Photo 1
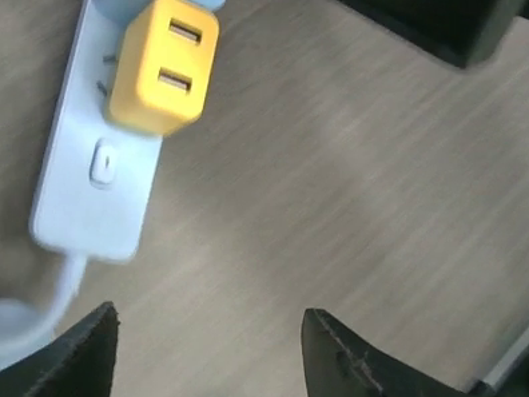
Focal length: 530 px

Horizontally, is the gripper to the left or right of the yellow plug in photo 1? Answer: Right
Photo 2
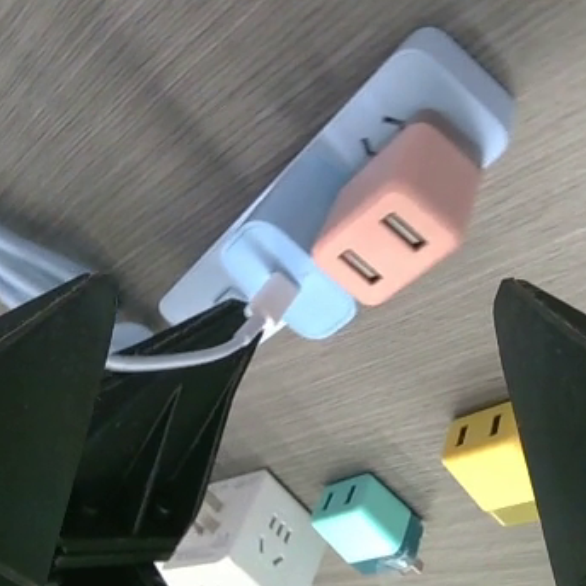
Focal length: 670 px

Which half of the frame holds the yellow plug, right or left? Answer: Right
